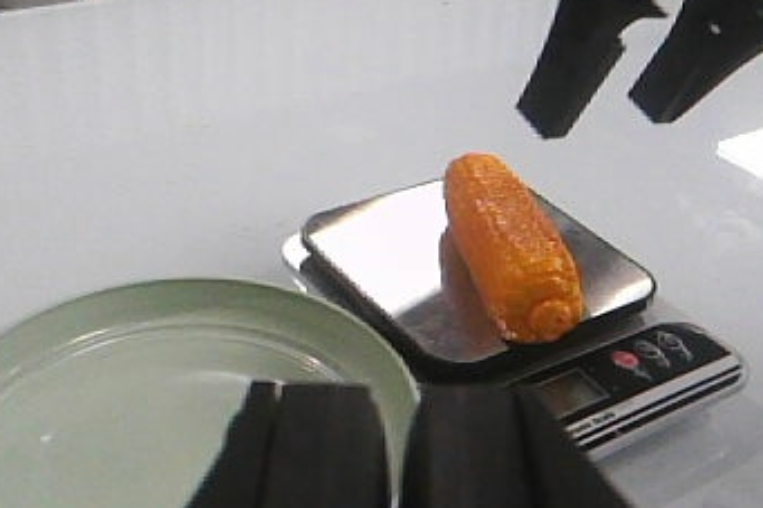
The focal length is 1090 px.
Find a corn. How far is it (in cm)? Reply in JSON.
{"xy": [520, 262], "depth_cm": 47.4}
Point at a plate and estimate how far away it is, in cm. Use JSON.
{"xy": [68, 444], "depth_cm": 45.3}
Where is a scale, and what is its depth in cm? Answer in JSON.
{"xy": [629, 370], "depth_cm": 49.7}
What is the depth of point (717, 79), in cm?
42.9
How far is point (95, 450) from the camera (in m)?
0.451
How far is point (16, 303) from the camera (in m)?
0.552
